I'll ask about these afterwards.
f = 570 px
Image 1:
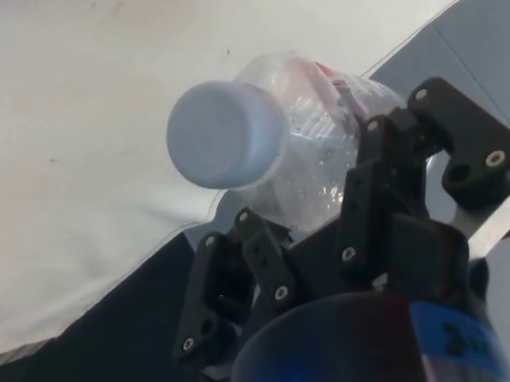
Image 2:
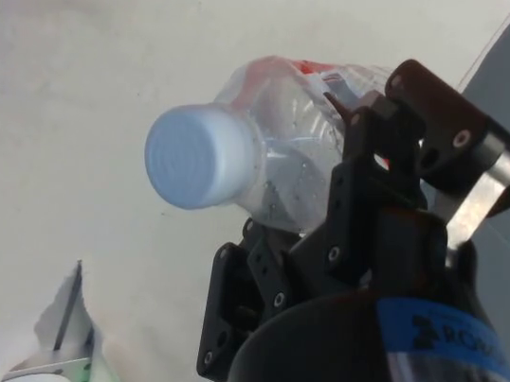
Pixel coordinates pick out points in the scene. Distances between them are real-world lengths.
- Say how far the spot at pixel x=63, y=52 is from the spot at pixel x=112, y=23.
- 1.8 inches.
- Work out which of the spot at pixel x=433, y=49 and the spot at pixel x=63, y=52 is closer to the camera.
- The spot at pixel x=63, y=52.
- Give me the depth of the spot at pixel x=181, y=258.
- 27.6 inches.
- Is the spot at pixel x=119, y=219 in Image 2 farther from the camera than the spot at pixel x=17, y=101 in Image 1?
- Yep.
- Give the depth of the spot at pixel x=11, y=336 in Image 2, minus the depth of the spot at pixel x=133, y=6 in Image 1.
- 11.7 inches.
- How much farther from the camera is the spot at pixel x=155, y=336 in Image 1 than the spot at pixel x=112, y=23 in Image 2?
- 29.8 inches.
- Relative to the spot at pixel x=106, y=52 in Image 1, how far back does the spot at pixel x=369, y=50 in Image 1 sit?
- 9.9 inches.
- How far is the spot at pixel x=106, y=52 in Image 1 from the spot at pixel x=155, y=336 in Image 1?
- 37.0 inches.
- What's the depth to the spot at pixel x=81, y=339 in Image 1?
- 41.3 inches.
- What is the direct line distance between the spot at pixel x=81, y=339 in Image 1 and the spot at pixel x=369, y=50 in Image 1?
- 29.2 inches.
